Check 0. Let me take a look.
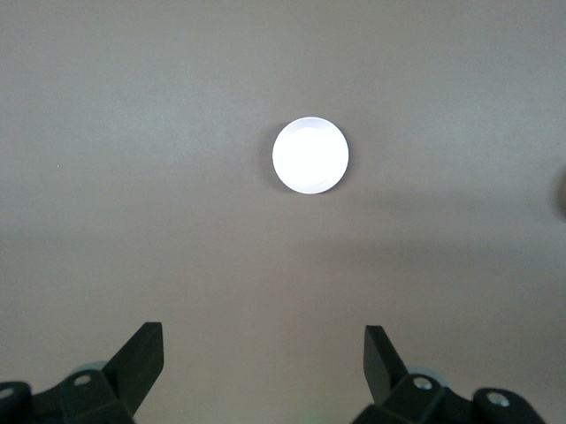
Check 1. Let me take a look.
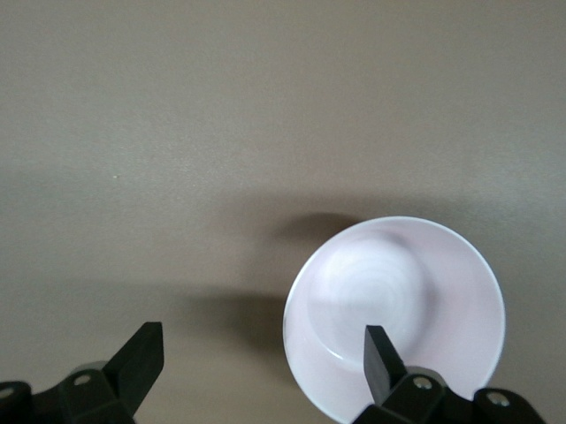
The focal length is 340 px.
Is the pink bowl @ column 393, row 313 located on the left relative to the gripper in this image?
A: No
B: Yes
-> A
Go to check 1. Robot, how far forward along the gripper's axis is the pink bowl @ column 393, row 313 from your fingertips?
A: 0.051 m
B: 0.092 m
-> A
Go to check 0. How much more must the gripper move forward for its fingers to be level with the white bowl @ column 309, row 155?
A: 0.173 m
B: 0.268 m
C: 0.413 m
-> C
